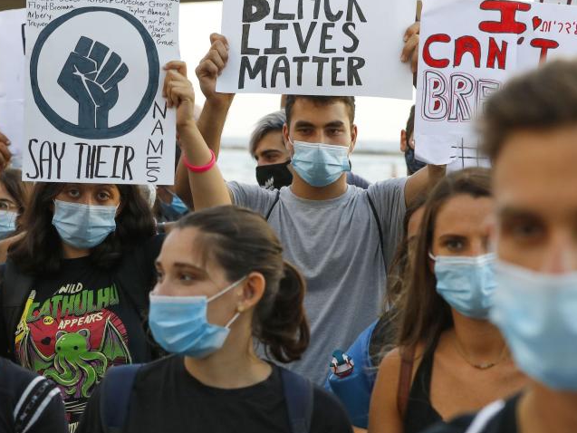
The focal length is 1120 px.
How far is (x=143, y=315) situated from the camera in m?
4.25

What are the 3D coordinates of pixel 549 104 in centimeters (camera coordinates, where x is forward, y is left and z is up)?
(173, -40, 17)

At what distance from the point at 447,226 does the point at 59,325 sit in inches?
61.8

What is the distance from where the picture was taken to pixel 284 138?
5.15 m

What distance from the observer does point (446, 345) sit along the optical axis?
137 inches

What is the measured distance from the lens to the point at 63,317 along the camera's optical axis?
423 centimetres

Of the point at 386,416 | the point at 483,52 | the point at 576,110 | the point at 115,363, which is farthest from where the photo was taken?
the point at 483,52

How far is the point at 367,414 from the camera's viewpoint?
12.4 ft

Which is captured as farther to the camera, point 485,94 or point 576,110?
point 485,94

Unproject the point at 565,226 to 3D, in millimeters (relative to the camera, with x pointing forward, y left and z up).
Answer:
(1685, -413, -14)

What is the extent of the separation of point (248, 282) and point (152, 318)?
1.09 feet

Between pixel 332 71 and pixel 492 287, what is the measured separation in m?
1.92

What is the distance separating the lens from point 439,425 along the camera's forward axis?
6.49ft

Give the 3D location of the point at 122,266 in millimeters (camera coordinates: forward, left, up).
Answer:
(4441, 660, -200)

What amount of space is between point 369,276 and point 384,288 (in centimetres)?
8

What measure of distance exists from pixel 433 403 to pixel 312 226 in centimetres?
152

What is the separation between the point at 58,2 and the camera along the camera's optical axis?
16.0 ft

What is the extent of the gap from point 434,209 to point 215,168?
1.26m

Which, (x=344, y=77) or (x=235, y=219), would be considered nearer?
(x=235, y=219)

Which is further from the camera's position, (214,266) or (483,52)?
(483,52)

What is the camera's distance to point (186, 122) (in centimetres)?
465

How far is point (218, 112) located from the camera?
4.99 meters

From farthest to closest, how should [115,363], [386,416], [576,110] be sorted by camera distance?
[115,363], [386,416], [576,110]
